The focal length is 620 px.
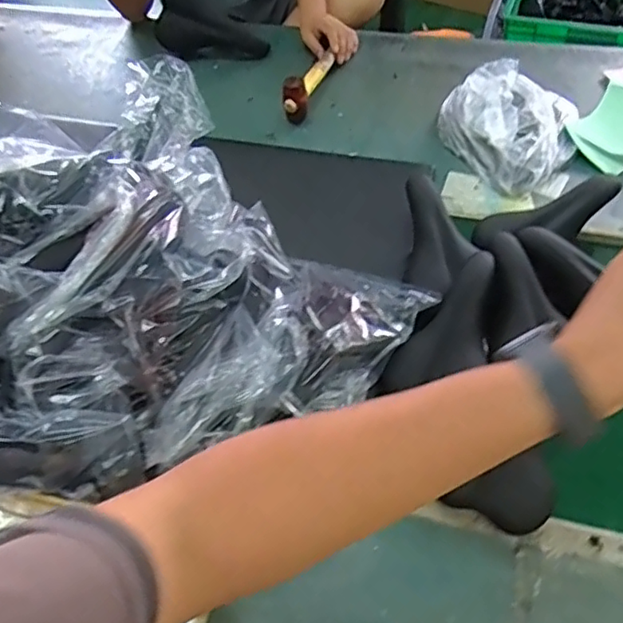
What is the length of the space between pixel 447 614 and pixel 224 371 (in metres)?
0.41

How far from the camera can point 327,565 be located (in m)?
0.82

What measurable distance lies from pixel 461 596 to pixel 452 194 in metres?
0.70

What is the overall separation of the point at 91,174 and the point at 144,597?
591mm

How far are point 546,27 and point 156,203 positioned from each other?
128.6 cm

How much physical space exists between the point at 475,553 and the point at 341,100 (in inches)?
37.44

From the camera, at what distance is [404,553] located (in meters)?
0.81

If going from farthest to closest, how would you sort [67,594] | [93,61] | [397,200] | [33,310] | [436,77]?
[93,61] > [436,77] > [397,200] > [33,310] > [67,594]

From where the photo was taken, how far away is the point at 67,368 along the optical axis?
743 mm

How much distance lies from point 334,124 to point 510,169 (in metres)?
0.39

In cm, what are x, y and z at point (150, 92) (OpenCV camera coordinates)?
(-31.0, -42.1, 119.5)

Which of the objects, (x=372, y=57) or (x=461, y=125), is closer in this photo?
(x=461, y=125)

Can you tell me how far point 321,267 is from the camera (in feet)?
3.40

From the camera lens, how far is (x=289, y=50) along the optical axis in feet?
4.76

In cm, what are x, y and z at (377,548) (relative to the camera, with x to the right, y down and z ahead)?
(8.7, 31.1, 82.0)

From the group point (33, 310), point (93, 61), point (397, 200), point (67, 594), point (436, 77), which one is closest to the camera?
point (67, 594)

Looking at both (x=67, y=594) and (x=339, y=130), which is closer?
(x=67, y=594)

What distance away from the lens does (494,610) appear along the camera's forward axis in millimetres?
772

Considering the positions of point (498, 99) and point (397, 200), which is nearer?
point (397, 200)

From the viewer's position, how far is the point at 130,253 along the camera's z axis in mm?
775

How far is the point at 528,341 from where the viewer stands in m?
0.36

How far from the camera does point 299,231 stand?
105.1 cm

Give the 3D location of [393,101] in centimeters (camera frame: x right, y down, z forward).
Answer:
(17.6, -45.0, 132.6)
